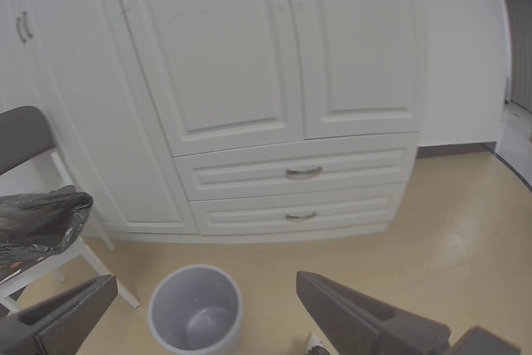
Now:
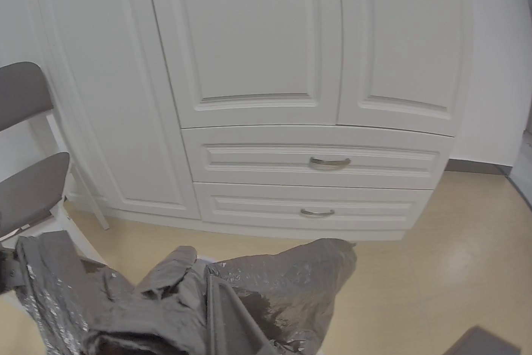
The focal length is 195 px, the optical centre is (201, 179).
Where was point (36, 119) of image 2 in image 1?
[41, 158]
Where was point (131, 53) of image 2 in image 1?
[123, 97]
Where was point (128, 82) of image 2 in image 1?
[123, 122]
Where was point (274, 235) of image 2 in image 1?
[267, 240]
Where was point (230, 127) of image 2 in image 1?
[214, 152]
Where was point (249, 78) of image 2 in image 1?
[225, 110]
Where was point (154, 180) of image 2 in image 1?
[154, 203]
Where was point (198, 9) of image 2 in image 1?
[176, 56]
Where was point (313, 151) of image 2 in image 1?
[288, 165]
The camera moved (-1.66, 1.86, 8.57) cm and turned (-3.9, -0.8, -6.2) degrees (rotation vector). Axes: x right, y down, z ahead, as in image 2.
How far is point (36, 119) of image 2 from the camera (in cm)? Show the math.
In image 1: (41, 158)
Lens distortion: too large to triangulate
Depth by eye ≈ 67.3 cm
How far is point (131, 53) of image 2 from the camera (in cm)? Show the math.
In image 1: (123, 97)
Lens distortion: too large to triangulate
Depth by eye ≈ 42.9 cm
